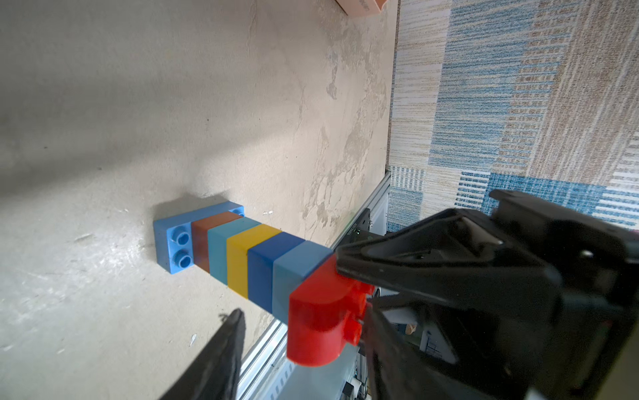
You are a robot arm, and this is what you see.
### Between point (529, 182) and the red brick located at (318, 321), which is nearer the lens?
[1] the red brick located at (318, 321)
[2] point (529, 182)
[1] the red brick located at (318, 321)

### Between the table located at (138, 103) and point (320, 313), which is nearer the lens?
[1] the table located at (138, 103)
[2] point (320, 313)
[2] point (320, 313)

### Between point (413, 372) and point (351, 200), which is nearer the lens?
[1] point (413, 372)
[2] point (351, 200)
[1] point (413, 372)

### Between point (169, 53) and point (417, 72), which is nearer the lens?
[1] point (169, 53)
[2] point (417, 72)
[1] point (169, 53)

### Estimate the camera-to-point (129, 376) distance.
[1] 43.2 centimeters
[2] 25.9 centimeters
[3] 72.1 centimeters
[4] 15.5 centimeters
[4] 15.5 centimeters

